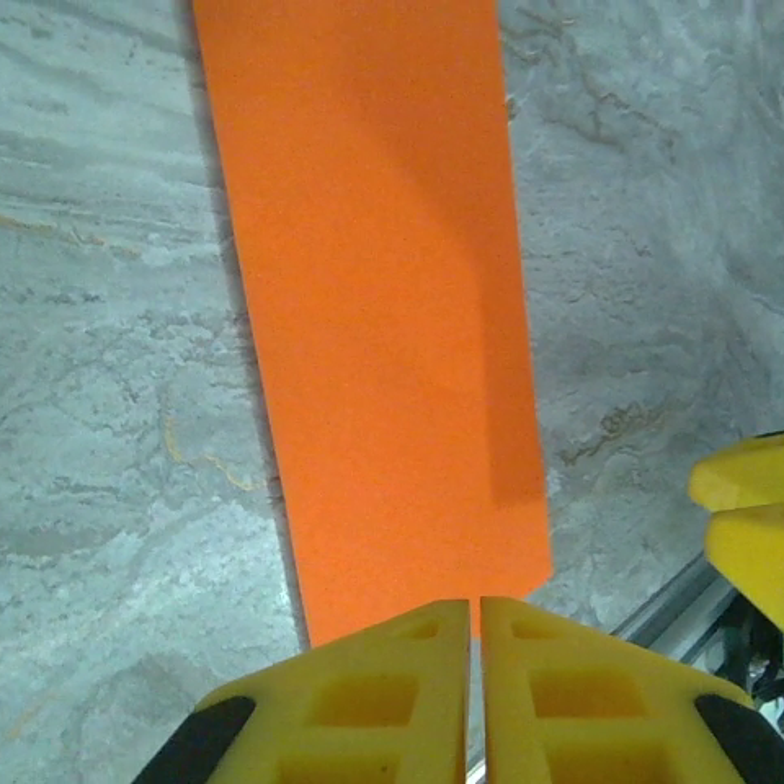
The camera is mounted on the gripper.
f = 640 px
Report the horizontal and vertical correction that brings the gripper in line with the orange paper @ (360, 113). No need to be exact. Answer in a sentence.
Before approaching the orange paper, the arm must first move 3 centimeters left and 7 centimeters up.

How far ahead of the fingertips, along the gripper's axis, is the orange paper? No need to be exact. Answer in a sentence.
The fingertips would draw level with the orange paper after a forward move of 10 centimeters.

